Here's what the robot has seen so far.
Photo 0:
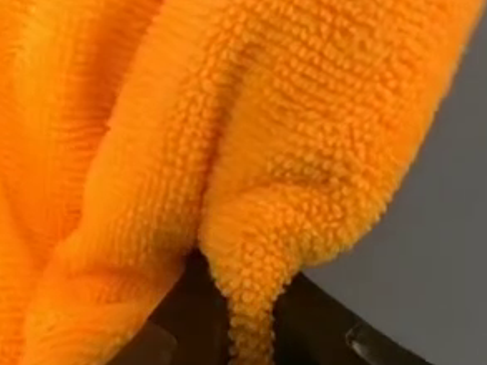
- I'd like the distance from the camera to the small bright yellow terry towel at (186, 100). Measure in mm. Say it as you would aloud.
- ninety-one millimetres
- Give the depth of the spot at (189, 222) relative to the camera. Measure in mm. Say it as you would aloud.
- ninety-six millimetres
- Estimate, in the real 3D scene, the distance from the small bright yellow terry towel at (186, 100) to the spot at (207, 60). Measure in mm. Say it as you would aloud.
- seven millimetres
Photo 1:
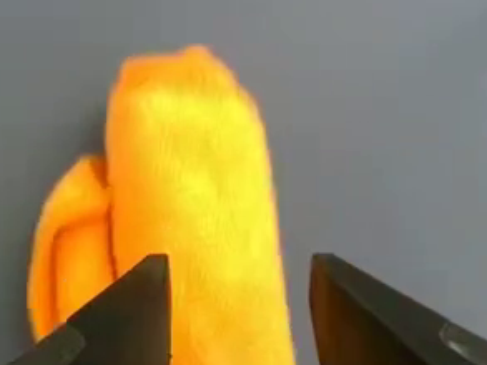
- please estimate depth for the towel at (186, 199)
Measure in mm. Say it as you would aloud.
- one hundred fifty-three millimetres
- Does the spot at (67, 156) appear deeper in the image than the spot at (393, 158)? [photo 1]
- no
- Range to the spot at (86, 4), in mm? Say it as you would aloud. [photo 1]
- two hundred two millimetres
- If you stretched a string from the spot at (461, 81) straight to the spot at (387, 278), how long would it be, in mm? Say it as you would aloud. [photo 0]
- fifty-nine millimetres
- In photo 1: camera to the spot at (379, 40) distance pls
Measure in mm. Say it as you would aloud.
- three hundred forty-one millimetres
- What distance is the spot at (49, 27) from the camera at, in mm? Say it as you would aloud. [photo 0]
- one hundred one millimetres
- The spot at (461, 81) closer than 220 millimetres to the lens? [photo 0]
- yes
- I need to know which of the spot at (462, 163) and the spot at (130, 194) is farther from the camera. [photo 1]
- the spot at (462, 163)
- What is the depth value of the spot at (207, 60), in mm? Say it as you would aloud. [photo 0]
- ninety millimetres
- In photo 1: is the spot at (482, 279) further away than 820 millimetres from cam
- no
